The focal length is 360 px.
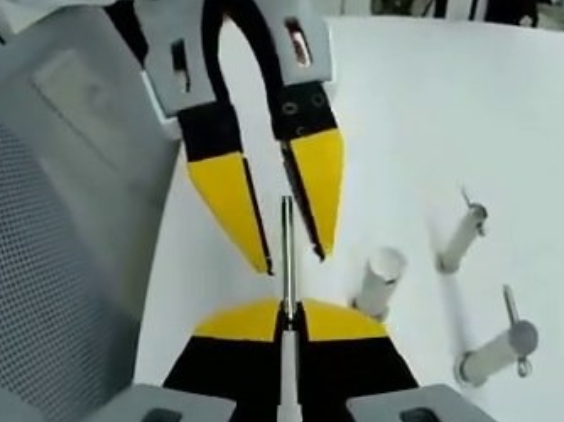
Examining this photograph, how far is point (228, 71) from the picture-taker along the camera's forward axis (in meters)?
0.418

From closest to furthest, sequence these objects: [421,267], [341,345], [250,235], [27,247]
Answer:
[341,345], [250,235], [27,247], [421,267]

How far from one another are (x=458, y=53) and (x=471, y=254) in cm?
34.1

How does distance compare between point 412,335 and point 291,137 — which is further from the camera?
point 412,335

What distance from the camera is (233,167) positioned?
0.418ft

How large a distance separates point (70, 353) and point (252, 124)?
0.866 ft

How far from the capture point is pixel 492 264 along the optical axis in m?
0.236

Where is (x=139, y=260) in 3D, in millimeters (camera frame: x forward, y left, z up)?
(288, 119, -46)

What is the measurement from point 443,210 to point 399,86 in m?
0.182

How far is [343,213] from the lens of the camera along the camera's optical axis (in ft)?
0.903

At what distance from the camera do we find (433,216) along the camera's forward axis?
0.880 ft

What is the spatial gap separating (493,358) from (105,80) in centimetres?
34.7

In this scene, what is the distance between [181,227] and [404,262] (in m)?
0.170

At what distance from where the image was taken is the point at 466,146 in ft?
1.038

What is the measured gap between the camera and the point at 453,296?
22.5cm

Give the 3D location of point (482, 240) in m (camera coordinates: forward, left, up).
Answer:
(0.250, -0.154, -0.029)

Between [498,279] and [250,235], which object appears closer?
[250,235]

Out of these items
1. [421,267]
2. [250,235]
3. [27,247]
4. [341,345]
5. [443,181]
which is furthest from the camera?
[443,181]

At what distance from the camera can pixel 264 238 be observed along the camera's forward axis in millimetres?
131

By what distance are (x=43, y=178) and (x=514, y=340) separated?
0.297 metres

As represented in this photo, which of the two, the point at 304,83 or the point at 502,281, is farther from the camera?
the point at 502,281

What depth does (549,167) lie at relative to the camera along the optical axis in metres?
0.292

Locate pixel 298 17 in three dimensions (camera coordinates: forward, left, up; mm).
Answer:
(138, -7, 82)
